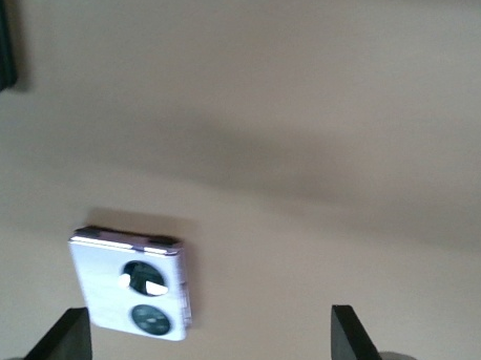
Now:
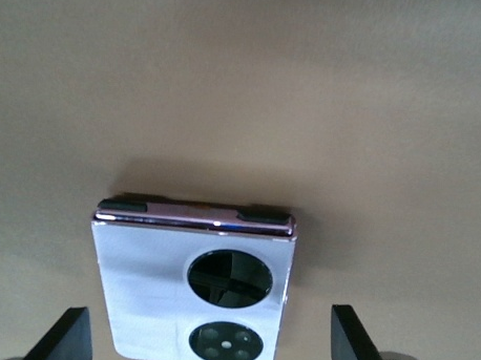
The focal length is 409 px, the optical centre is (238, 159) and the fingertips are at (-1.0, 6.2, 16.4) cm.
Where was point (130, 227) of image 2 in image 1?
[89, 246]
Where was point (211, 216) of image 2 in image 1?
[133, 241]
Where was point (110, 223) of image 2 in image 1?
[79, 243]
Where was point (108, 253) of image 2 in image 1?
[79, 260]
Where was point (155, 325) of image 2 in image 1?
[111, 305]
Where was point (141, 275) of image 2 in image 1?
[97, 273]
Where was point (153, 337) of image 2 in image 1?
[111, 312]
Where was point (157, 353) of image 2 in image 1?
[114, 323]
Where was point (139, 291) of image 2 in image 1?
[98, 282]
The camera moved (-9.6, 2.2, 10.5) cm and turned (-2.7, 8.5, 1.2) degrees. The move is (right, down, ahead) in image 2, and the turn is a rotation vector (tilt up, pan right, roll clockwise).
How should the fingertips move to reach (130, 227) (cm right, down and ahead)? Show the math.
Same point in image 1: (89, 246)
Lens distortion: small
Corrected for the turn = (89, 246) rotated by (2.7, -8.5, -1.2) degrees = (19, 235)
Shift in x = 19 - 130 = -111 px
Pixels from centre = 19 - 238 = -219 px
Depth = (focal length × move right - pixels from centre × move ahead) / shift = (409 × (-9.6) - (-219) × 10.5) / (-111) = (-3926.4 - (-2299.5)) / (-111) = -1626.9 / (-111) = 14.7 cm
Right of the camera = (x - centre x) × depth / focal length = (130 - 238) × 14.7 / 409 = -3.9 cm
Down from the camera = (y - centre y) × depth / focal length = (227 - 159) × 14.7 / 409 = 2.4 cm
Offset = (right, down, depth) - fingertips = (-3.9, 2.4, 14.7) - (-1.0, 6.2, 16.4) = (-2.9, -3.8, -1.7) cm
Would closing now pinch that exact spot? no
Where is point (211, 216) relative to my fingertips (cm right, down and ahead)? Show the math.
Same point in image 1: (133, 241)
Lens distortion: small
Corrected for the turn = (133, 241) rotated by (2.7, -8.5, -1.2) degrees = (68, 228)
Shift in x = 68 - 211 = -143 px
Pixels from centre = 68 - 238 = -170 px
Depth = (focal length × move right - pixels from centre × move ahead) / shift = (409 × (-9.6) - (-170) × 10.5) / (-143) = (-3926.4 - (-1785)) / (-143) = -2141.4 / (-143) = 15.0 cm
Right of the camera = (x - centre x) × depth / focal length = (211 - 238) × 15.0 / 409 = -1.0 cm
Down from the camera = (y - centre y) × depth / focal length = (216 - 159) × 15.0 / 409 = 2.1 cm
Offset = (right, down, depth) - fingertips = (-1.0, 2.1, 15.0) - (-1.0, 6.2, 16.4) = (0.0, -4.1, -1.4) cm
Would closing now pinch that exact spot? no
